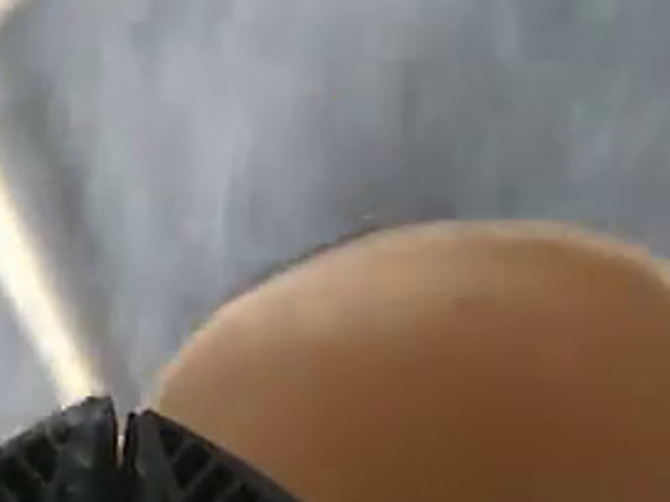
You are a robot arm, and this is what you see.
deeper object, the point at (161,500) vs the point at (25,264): the point at (25,264)
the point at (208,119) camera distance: 0.16 meters
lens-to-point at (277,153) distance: 0.16 meters
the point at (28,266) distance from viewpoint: 0.16 meters
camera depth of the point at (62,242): 0.16 meters
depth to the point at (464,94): 0.16 meters
